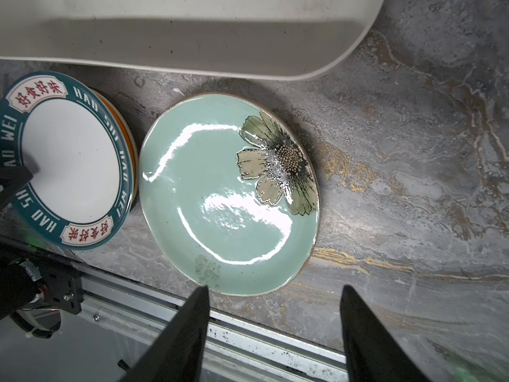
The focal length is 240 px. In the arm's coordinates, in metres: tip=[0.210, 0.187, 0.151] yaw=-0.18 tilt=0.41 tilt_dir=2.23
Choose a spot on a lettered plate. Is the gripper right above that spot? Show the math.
Lettered plate: at (58, 131)
Going straight down, the gripper lands at: (314, 197)
Offset right in the picture ≈ -0.283 m
Offset up in the picture ≈ 0.050 m
Picture right, in the arm's axes = (cos(yaw), sin(yaw)) = (cos(-0.18), sin(-0.18)) = (0.984, -0.179)
Picture up, in the arm's axes = (-sin(yaw), cos(yaw)) = (0.179, 0.984)
Move = offset right × picture right + offset up × picture up = -0.283 × (0.984, -0.179) + 0.050 × (0.179, 0.984) = (-0.270, 0.100) m
New position = tip + move = (0.210, 0.187) + (-0.270, 0.100) = (-0.060, 0.287) m
Distance to move = √((-0.270)² + 0.100²) = 0.288 m
Lined up (within 0.02 m)? 0.288 ≥ 0.02, so no
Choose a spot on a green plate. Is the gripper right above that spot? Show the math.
Green plate: at (230, 190)
Going straight down, the gripper lands at: (314, 197)
Offset right in the picture ≈ -0.092 m
Offset up in the picture ≈ -0.008 m (as if seen from straight overhead; perspective puts the point's pixel above the landing spot)
Picture right, in the arm's axes = (cos(yaw), sin(yaw)) = (cos(-0.18), sin(-0.18)) = (0.984, -0.179)
Picture up, in the arm's axes = (-sin(yaw), cos(yaw)) = (0.179, 0.984)
Move = offset right × picture right + offset up × picture up = -0.092 × (0.984, -0.179) + (-0.008) × (0.179, 0.984) = (-0.092, 0.009) m
New position = tip + move = (0.210, 0.187) + (-0.092, 0.009) = (0.118, 0.196) m
Distance to move = √((-0.092)² + 0.009²) = 0.092 m
Lined up (within 0.02 m)? 0.092 ≥ 0.02, so no
